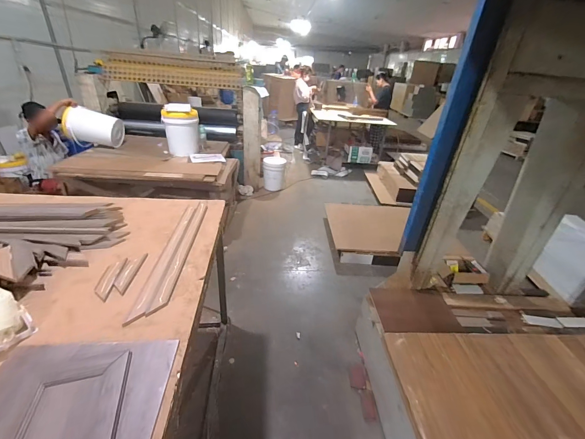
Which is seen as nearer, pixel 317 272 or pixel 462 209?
pixel 462 209

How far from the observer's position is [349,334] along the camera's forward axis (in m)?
1.772

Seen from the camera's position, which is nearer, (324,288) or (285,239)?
(324,288)

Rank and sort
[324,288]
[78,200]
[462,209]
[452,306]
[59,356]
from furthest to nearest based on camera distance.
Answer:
[324,288]
[452,306]
[462,209]
[78,200]
[59,356]

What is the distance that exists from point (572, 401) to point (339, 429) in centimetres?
97.4

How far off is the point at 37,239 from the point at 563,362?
2.251 m

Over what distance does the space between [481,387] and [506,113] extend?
1151 millimetres

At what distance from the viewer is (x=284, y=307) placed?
1.917 m

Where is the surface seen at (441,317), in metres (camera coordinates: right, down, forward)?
(0.805, 0.529, 1.494)

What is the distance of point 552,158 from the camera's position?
1.312 meters

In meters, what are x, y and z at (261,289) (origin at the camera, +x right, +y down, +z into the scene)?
(-0.230, 0.521, 2.039)

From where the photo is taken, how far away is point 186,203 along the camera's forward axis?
4.121ft

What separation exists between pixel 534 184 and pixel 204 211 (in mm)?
1633

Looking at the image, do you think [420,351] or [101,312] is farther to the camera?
[420,351]

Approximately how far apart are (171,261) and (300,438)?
3.168ft

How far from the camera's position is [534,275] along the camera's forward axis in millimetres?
2063

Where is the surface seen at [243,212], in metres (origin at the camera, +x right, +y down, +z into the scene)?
(-0.512, -0.068, 2.906)

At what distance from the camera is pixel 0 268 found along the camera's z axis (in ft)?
2.533

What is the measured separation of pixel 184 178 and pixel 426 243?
1.720m

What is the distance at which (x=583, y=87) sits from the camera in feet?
3.533

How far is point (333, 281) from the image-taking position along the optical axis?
2199 millimetres

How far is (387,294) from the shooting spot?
159.5cm

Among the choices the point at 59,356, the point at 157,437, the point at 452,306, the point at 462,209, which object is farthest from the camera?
the point at 452,306
